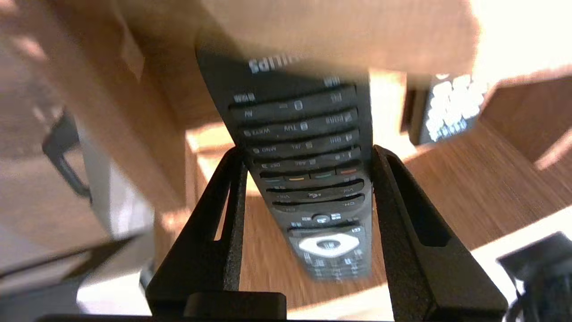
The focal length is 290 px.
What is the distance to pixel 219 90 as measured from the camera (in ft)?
0.323

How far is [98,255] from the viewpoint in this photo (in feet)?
0.911
